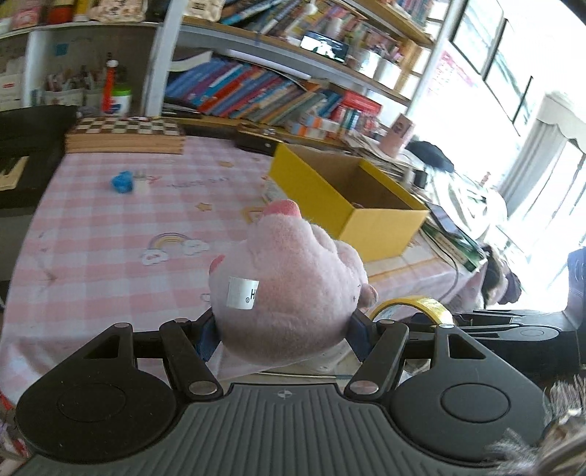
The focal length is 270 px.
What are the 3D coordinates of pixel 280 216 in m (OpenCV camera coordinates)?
(-0.001, -0.011, 0.115)

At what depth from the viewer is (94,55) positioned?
0.573 meters

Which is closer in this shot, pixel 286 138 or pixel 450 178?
pixel 286 138

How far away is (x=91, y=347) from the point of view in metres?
0.068

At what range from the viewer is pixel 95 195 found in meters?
0.375

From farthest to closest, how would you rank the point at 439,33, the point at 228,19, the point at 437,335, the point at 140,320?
the point at 439,33
the point at 228,19
the point at 140,320
the point at 437,335

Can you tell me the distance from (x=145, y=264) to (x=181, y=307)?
0.079m

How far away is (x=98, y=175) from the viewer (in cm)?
41.8

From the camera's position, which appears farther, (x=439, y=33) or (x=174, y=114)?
(x=439, y=33)

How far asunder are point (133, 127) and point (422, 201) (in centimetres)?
83.5

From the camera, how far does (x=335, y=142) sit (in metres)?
0.973

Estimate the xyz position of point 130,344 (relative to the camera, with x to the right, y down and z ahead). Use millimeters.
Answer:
(-49, 32, 74)

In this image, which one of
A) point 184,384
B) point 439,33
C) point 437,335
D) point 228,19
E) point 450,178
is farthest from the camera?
point 450,178

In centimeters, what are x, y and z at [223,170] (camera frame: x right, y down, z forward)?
(-13.2, -16.2, 58.3)

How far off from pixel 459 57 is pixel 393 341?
196.1cm

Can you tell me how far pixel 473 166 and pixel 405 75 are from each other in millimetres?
1662

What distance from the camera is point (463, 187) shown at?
176.1 centimetres

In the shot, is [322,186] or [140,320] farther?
[322,186]

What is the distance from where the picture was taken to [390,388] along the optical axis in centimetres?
6.0

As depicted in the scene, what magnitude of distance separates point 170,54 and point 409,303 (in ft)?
2.363

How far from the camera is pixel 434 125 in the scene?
4.924 feet

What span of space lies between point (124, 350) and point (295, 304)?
0.065 metres

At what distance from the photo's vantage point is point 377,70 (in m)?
0.791
